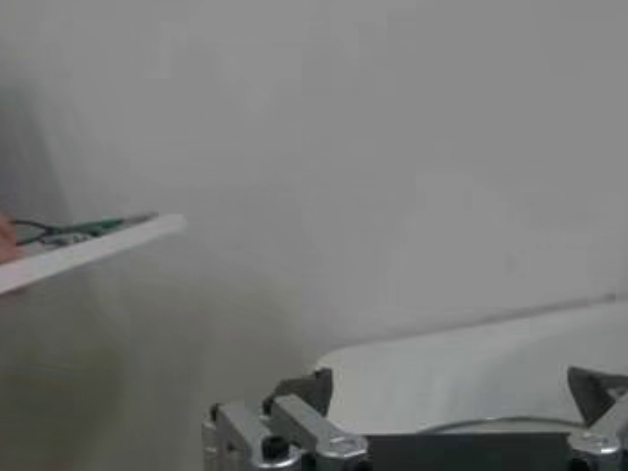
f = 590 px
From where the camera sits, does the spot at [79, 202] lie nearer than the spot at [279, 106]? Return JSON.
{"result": false}
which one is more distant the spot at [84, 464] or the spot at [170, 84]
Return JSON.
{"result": "spot at [84, 464]"}
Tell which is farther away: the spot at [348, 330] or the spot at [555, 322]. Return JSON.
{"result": "spot at [348, 330]"}
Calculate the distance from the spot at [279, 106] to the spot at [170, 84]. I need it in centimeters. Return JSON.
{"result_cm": 14}
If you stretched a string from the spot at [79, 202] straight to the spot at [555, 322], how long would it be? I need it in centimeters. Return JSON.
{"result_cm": 62}
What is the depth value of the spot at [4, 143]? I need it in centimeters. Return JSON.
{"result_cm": 85}
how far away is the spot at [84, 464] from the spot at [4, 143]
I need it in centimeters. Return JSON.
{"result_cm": 47}
